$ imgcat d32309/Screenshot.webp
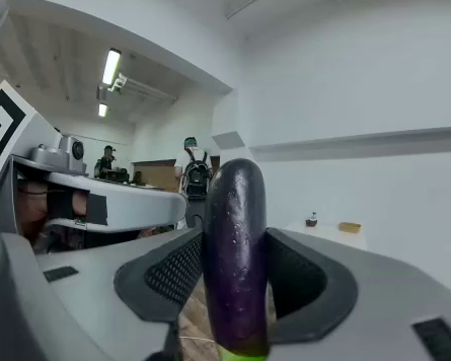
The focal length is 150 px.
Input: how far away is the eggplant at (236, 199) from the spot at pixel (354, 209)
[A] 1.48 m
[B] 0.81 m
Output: A
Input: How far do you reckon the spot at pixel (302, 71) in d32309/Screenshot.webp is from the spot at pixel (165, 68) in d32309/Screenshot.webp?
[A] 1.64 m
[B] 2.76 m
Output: B
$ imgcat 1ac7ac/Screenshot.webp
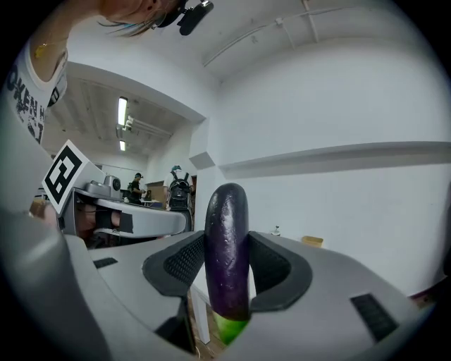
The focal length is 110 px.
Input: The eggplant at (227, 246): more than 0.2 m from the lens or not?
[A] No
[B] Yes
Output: A
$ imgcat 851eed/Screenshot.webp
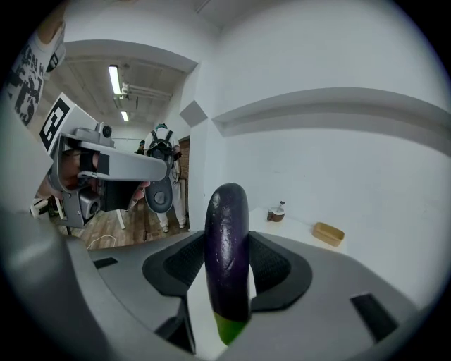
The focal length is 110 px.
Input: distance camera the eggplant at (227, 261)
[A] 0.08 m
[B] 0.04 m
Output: A
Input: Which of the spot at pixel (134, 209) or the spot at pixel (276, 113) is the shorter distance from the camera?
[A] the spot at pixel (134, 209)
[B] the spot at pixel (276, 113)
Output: B
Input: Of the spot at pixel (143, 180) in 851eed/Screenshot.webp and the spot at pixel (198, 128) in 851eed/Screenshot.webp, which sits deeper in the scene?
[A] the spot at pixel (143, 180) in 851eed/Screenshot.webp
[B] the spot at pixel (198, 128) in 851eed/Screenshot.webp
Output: B
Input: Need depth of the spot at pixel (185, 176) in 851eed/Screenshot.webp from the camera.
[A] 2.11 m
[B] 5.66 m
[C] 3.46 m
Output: A
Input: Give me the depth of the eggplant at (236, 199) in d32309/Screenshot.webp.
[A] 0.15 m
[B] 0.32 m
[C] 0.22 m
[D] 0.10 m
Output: D
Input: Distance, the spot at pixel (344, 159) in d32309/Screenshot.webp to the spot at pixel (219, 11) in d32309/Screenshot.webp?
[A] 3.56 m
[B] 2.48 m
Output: B
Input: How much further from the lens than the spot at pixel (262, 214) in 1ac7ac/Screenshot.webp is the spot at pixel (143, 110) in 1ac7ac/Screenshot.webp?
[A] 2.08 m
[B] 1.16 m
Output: B
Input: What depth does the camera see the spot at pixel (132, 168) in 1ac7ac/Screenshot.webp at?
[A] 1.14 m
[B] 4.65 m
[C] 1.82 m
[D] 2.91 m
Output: B
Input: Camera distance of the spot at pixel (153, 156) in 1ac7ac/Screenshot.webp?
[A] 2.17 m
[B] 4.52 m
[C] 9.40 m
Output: B
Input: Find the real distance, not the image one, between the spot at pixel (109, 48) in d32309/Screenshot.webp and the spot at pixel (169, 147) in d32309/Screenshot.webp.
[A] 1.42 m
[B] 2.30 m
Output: B
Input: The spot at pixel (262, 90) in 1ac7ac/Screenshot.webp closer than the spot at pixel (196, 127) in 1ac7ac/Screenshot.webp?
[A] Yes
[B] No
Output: A
